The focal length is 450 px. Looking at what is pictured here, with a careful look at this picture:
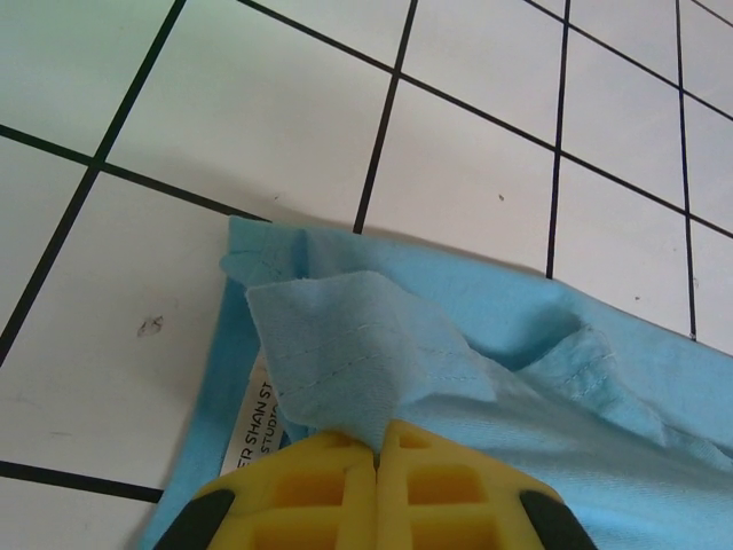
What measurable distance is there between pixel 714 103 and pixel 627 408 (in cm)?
24.5

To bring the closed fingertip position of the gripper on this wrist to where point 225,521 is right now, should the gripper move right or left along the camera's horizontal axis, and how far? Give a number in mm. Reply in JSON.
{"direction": "left", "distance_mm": 19}

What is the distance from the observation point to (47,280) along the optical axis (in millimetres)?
146

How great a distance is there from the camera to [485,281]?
0.661ft

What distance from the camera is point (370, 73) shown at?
0.709 feet

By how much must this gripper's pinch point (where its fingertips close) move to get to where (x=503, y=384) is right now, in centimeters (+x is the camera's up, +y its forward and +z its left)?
(-1.3, 10.6, -6.0)

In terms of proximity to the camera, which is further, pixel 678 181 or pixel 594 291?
pixel 678 181

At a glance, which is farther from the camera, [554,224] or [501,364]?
[554,224]

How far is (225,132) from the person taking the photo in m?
0.182

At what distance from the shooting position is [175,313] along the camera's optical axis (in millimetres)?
157

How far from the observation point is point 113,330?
14.9 cm

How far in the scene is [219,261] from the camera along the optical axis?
0.167m

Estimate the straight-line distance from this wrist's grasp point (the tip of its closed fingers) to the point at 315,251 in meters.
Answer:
0.095

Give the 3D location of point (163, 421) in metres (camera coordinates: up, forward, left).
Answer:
(-0.047, 0.147, 0.066)

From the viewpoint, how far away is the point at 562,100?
0.262 m

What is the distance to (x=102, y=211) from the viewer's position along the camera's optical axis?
0.516ft

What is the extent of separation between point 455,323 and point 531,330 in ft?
0.137

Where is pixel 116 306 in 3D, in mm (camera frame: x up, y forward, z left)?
(-10, 151, 83)

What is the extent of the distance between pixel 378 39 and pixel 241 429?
19.0cm

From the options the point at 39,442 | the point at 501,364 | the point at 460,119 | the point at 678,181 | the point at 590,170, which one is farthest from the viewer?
the point at 678,181

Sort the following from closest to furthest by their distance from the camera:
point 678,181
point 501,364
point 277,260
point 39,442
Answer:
point 39,442 → point 277,260 → point 501,364 → point 678,181

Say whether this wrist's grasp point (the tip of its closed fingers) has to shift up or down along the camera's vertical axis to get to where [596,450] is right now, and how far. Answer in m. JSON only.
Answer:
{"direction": "down", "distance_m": 0.045}

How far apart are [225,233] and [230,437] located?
0.073 m

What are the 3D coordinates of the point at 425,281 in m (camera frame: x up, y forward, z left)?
(-0.002, 0.192, -0.026)

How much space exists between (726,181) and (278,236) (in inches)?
12.01

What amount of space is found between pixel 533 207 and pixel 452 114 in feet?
0.205

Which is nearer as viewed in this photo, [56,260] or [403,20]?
[56,260]
